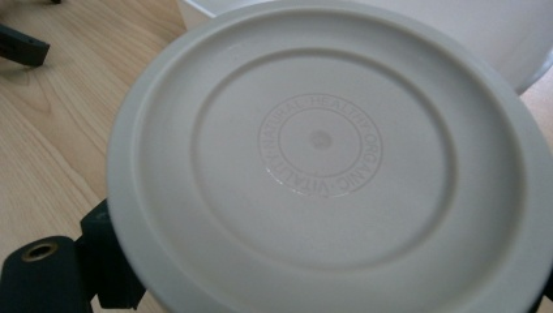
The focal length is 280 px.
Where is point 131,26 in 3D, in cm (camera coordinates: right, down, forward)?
(-13.4, -12.0, 26.0)

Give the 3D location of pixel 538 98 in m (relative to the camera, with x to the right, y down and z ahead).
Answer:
(0.203, -0.045, 0.218)

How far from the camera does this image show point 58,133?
192 millimetres

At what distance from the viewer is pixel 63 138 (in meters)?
0.19

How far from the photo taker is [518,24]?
182 mm

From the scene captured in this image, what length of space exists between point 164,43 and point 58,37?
0.10 metres

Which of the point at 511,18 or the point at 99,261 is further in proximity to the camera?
the point at 511,18

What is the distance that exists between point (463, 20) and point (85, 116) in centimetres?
27.9

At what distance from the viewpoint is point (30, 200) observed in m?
0.17

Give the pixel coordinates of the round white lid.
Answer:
[326,162]

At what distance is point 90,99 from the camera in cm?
21.0

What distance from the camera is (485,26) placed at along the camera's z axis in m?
0.20

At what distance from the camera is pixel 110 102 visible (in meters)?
0.21

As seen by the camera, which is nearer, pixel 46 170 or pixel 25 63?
pixel 46 170

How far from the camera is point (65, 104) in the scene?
8.15 inches

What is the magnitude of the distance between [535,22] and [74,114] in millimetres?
312

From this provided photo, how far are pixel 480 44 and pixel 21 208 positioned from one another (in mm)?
317

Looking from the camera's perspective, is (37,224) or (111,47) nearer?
(37,224)
